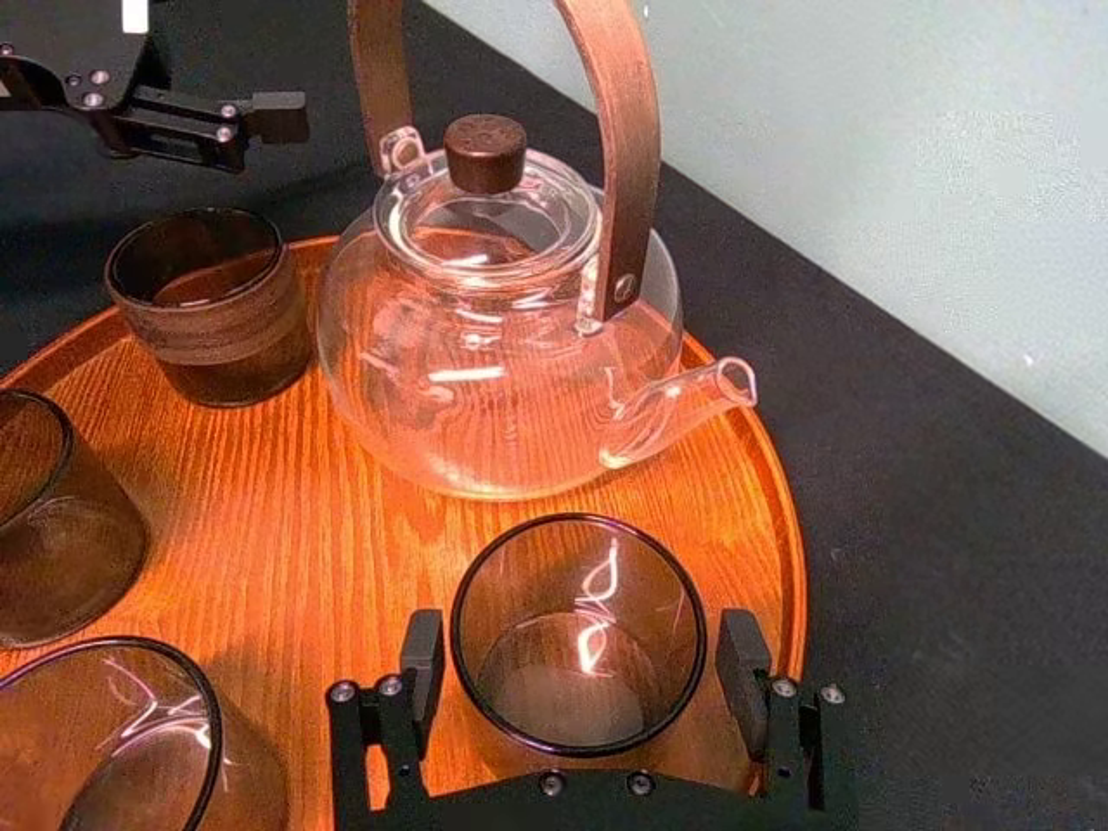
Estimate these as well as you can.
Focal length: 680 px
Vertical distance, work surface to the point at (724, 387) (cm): 8.7
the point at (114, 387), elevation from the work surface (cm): 0.0
